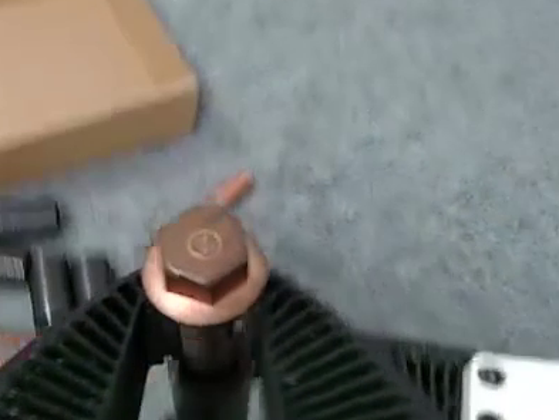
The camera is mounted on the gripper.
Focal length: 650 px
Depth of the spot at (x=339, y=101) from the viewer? About 38.7 cm from the camera.
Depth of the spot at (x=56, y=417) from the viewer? About 8.8 cm from the camera.
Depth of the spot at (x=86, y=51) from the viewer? About 37.9 cm from the camera.
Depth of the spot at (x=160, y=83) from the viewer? About 36.8 cm from the camera.
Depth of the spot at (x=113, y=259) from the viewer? About 31.1 cm from the camera.
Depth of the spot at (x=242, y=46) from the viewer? About 40.2 cm from the camera.
